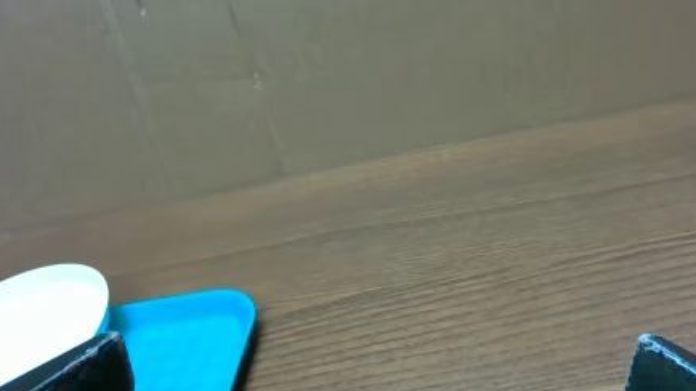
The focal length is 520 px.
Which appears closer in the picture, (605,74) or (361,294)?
(361,294)

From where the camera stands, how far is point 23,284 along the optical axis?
0.49 meters

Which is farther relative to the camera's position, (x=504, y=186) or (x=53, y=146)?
(x=53, y=146)

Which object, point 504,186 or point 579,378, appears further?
point 504,186

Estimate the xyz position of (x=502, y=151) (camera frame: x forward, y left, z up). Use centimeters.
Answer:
(56.6, -17.2, 4.9)

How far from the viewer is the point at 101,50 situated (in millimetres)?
612

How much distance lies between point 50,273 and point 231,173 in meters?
0.24

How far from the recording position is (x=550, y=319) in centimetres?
33.7

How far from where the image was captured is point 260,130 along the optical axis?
2.105 ft

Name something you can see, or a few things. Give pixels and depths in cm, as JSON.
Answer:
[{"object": "cardboard wall", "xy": [348, 15], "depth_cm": 57.0}]

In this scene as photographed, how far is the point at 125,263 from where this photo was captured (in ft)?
1.84

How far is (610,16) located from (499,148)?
187 mm

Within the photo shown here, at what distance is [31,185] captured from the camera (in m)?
0.70

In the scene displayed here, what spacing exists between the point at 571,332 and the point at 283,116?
419 mm

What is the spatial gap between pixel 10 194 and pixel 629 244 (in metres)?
0.74

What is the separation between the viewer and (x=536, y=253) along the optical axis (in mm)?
400

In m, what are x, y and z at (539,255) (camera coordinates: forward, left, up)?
(0.397, -0.149, -0.046)

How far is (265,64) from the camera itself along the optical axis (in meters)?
0.60
